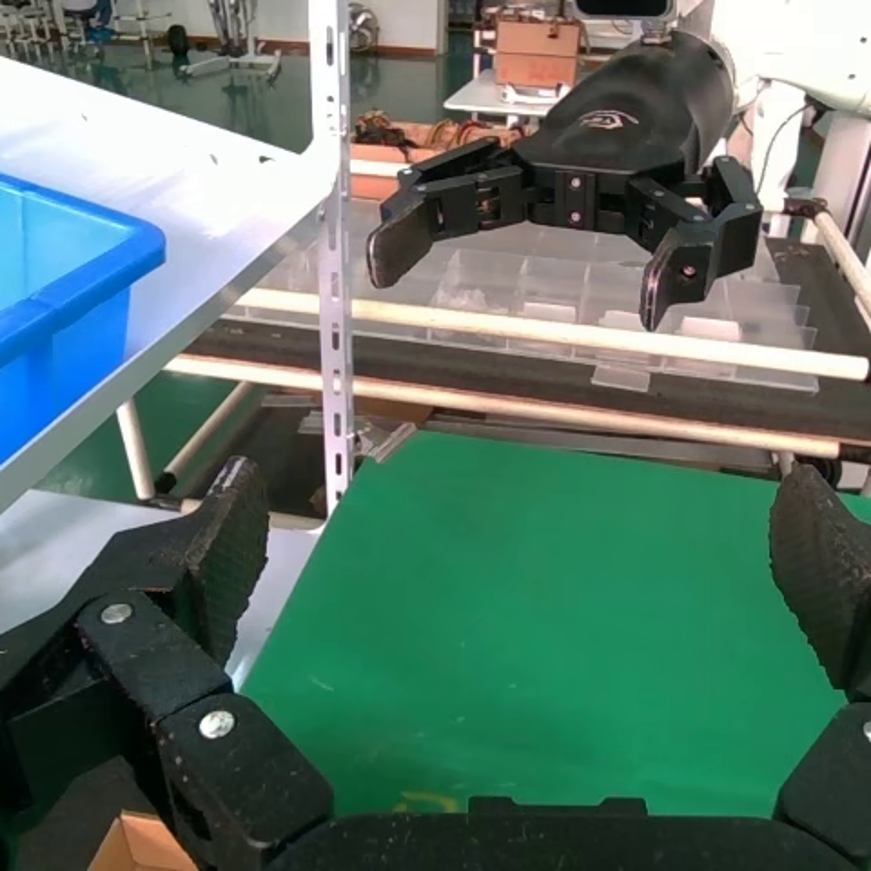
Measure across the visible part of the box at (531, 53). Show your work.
Actual span ≈ 43.3 cm
Edge pixels: (496, 53), (577, 55)
Span in pixels = √((577 − 496)² + (55 − 53)²) = 81 px
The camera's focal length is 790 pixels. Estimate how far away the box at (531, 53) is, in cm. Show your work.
Depth = focal length × actual span ÷ span in pixels = 790 × 43.3 ÷ 81 = 422.3 cm
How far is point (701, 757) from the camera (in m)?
0.54
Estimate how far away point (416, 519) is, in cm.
75.4
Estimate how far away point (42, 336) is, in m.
0.30
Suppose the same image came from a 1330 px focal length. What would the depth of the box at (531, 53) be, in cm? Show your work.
Depth = focal length × actual span ÷ span in pixels = 1330 × 43.3 ÷ 81 = 711.0 cm
